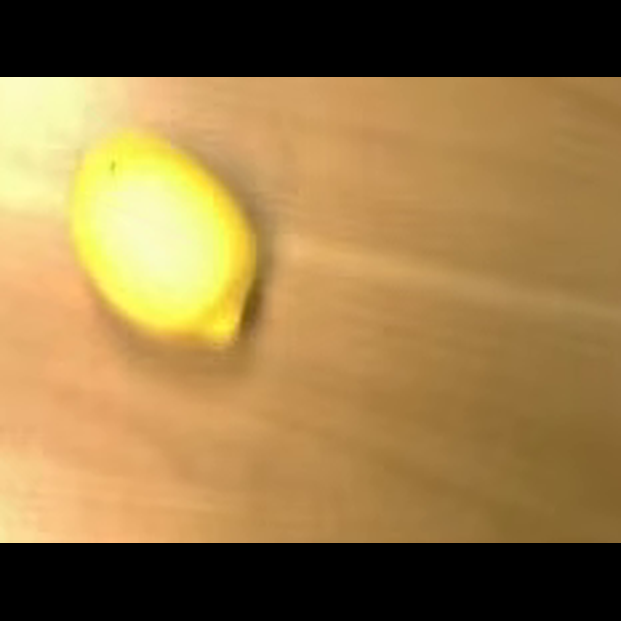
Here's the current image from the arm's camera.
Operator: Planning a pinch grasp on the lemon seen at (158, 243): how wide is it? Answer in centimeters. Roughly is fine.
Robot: 7 centimeters
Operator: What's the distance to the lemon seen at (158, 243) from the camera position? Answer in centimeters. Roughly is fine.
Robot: 30 centimeters
